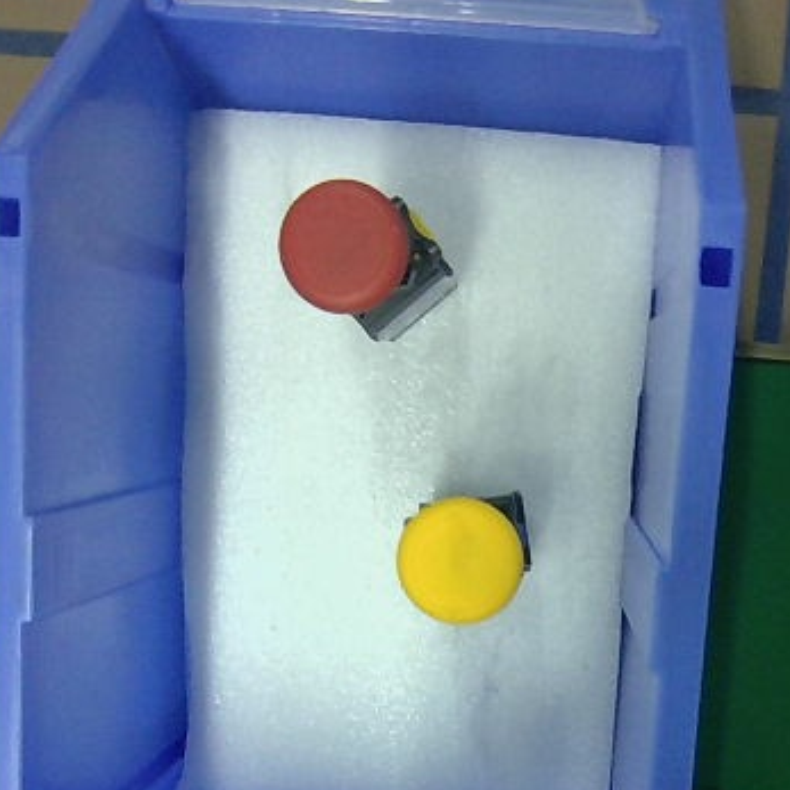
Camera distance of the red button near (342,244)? 30.7 centimeters
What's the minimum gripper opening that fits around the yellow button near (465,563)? 3.9 centimeters
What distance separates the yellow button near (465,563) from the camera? 31.8 centimeters
